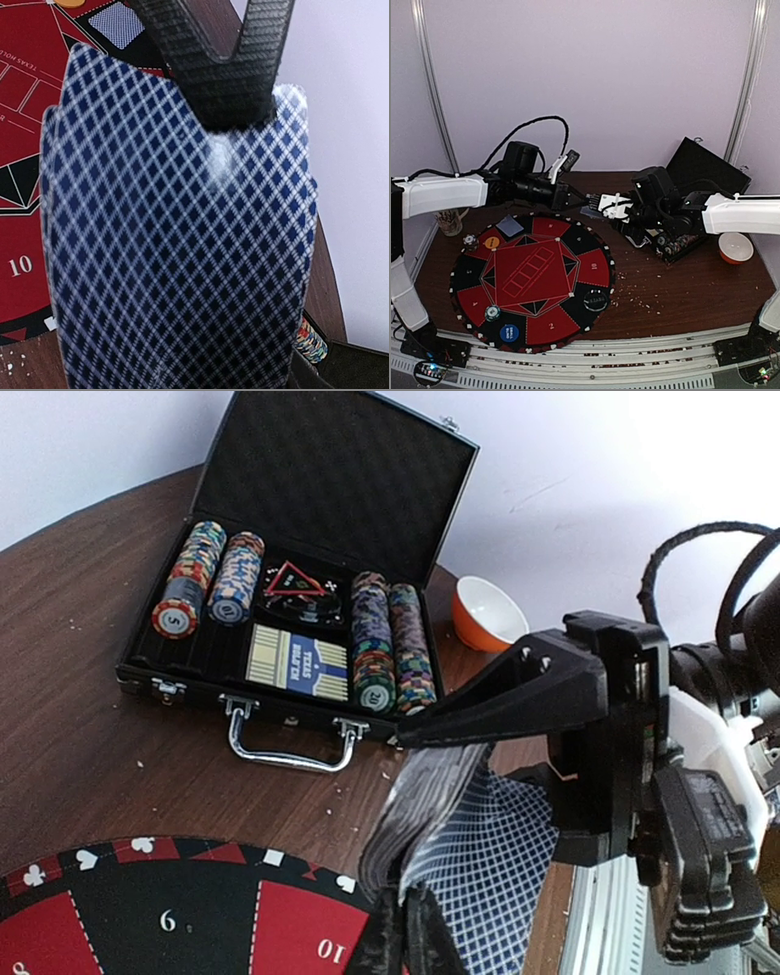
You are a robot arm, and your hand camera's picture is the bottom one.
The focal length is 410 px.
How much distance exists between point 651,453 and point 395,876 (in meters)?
0.642

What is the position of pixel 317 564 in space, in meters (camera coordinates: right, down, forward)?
(-0.092, -0.143, 0.427)

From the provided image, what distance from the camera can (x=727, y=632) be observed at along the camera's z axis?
144mm

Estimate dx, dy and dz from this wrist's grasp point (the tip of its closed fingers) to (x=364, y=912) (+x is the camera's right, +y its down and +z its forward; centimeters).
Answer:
(-2.9, 11.0, 18.2)

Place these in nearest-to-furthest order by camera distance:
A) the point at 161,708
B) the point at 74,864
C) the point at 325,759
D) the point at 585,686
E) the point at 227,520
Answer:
the point at 585,686, the point at 74,864, the point at 161,708, the point at 325,759, the point at 227,520

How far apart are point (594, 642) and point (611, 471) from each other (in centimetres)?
52.4

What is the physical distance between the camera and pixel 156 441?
15.11 inches

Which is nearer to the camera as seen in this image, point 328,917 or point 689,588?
point 328,917

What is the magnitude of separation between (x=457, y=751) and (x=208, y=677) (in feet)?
0.730

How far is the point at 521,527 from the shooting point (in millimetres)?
602

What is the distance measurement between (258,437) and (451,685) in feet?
1.169

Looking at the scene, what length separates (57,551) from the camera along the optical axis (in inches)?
11.78

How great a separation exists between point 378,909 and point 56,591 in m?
0.399

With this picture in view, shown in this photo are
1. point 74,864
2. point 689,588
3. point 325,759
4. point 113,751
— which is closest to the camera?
point 74,864

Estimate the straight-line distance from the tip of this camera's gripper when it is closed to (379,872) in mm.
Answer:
15

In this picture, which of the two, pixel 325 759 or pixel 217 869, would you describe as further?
pixel 325 759

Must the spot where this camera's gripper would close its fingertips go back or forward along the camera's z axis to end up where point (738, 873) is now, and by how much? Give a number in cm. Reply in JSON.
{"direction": "back", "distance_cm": 2.9}

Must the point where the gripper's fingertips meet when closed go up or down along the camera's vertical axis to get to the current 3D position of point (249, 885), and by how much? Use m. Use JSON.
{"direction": "down", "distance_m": 0.079}

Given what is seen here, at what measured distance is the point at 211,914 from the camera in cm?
22.3

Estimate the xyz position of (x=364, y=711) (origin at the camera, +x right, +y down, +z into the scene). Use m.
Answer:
(-0.032, 0.014, 0.342)

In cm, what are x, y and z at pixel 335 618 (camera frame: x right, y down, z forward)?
(-6.8, -7.8, 41.4)

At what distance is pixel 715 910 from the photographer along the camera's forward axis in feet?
0.201

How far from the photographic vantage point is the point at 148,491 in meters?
0.408

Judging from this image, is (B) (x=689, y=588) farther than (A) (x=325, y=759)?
Yes

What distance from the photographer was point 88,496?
341 mm

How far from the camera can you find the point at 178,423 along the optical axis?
39.6 centimetres

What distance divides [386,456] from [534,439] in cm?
25.1
